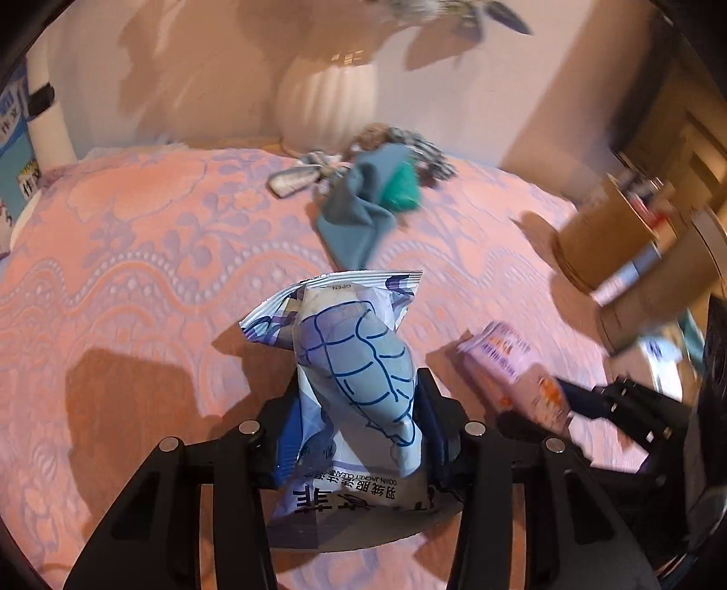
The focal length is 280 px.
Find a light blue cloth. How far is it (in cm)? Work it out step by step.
Pixel: (352, 224)
Endpoints: (337, 182), (395, 223)
Apparent size = sqrt((395 - 337)^2 + (223 - 182)^2) = 71 px
True size ≈ 4.8 cm
Distance from the camera = focal length * true size / apparent size = 280 * 4.8 / 71 = 18.9 cm
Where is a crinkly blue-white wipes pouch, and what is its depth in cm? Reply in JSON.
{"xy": [357, 488], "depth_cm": 8.1}
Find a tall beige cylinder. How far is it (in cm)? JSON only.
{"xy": [589, 234], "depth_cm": 21.5}
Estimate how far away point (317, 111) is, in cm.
18.7
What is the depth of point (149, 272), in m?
0.14
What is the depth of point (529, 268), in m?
0.24
